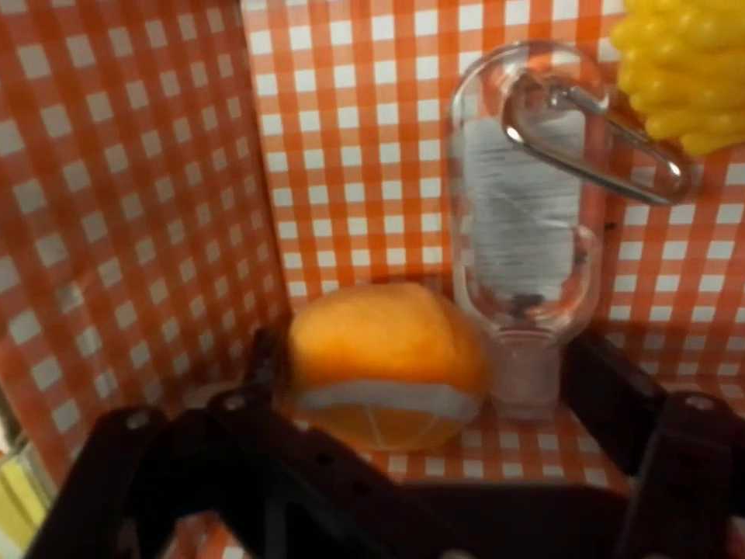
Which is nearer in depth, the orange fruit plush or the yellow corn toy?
The yellow corn toy.

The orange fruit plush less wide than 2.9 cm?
No.

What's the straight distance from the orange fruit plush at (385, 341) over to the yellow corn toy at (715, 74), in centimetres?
9.0 cm.

